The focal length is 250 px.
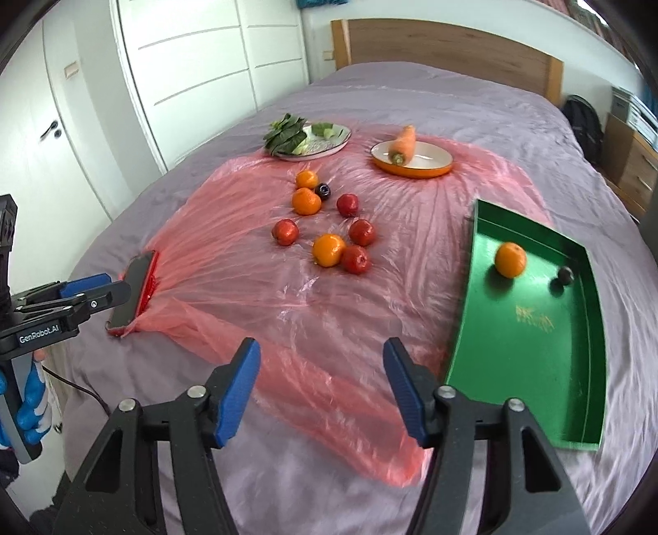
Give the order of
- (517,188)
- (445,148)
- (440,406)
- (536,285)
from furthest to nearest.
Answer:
1. (445,148)
2. (517,188)
3. (536,285)
4. (440,406)

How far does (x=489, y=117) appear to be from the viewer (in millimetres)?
661

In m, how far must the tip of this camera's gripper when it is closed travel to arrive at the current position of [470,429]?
0.087

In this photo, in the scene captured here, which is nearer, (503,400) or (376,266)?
(503,400)

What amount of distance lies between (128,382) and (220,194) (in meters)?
0.350

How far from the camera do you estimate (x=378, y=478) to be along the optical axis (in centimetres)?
14.1

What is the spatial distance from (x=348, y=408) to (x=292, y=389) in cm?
5.0

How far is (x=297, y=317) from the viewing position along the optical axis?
0.260 metres

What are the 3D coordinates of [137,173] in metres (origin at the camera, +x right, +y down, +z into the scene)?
(-0.963, -0.536, 0.994)

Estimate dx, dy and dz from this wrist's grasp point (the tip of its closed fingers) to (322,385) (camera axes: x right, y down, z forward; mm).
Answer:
(0, 56, 71)

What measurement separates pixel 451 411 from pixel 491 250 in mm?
300

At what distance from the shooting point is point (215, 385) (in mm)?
77

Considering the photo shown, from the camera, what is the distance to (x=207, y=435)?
0.193 feet

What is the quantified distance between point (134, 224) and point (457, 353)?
63.6 centimetres

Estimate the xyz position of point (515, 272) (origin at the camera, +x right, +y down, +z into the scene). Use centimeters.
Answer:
(22.8, -0.4, 23.5)

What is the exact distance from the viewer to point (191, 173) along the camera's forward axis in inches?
21.43

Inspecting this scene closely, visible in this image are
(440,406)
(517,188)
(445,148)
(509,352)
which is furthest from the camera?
(445,148)

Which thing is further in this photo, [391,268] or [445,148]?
[445,148]

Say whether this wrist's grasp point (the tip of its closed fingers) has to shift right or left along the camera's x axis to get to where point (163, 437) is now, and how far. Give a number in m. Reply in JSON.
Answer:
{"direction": "left", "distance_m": 0.054}

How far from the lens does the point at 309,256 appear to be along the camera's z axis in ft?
1.041

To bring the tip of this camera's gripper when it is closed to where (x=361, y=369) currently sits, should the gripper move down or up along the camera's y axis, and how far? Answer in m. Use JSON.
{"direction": "down", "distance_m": 0.048}

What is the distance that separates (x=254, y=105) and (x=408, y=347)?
5.036 feet

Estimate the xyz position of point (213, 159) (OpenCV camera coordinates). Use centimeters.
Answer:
(-28.4, -30.7, 57.2)

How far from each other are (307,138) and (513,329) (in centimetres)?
55.4

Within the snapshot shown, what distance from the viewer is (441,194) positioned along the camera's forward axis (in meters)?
0.356

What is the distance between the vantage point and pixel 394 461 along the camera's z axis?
0.483 ft

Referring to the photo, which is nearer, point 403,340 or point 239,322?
point 403,340
